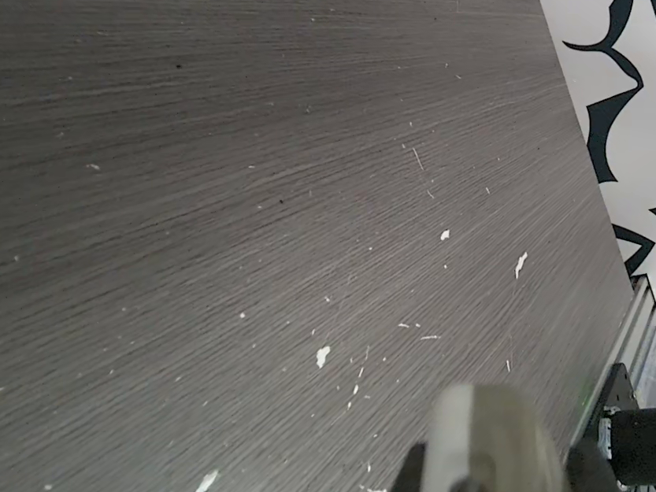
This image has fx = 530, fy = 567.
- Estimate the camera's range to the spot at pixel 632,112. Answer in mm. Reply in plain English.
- The camera is 641 mm from the spot at pixel 632,112.
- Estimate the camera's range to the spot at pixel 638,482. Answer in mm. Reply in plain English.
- The camera is 447 mm from the spot at pixel 638,482.
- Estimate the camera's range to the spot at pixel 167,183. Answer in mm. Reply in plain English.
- The camera is 263 mm from the spot at pixel 167,183.
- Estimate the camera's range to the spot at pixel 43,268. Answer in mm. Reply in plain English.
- The camera is 229 mm from the spot at pixel 43,268.
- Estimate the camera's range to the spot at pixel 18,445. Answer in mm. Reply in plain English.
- The camera is 218 mm from the spot at pixel 18,445.
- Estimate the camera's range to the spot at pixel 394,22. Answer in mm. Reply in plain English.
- The camera is 397 mm from the spot at pixel 394,22.
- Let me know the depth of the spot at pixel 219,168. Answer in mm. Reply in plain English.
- 280 mm or so.
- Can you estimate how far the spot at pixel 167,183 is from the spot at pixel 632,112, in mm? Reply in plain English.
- 629 mm or so.
